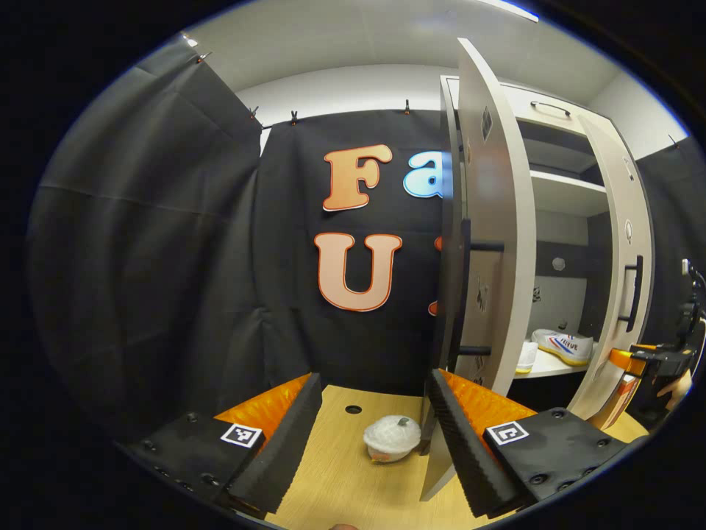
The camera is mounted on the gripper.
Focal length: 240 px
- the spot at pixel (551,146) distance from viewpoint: 38.8cm
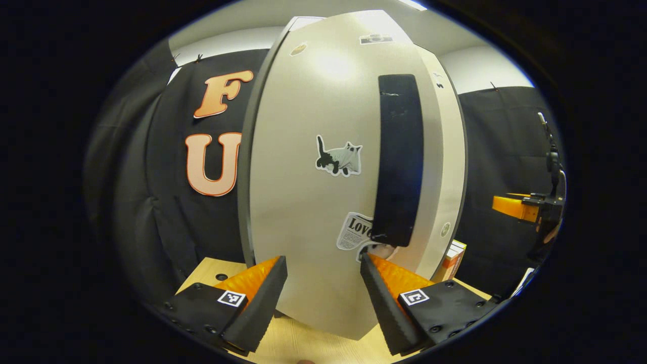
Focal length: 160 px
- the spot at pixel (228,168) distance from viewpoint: 60.7cm
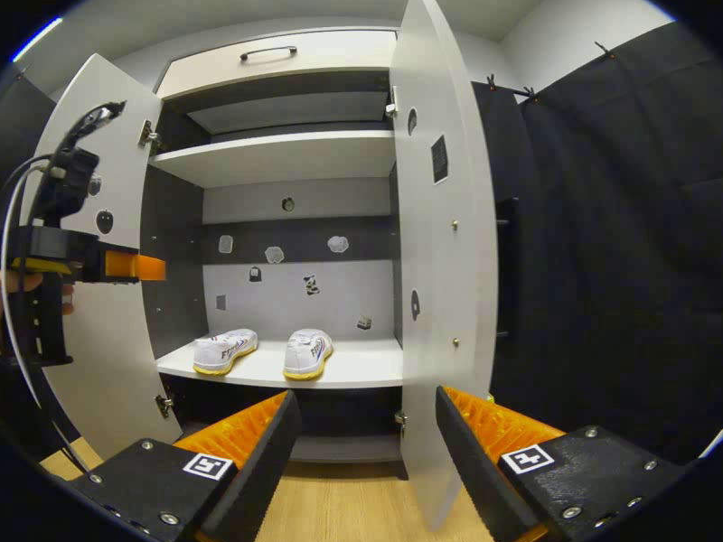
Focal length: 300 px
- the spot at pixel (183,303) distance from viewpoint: 57.9cm
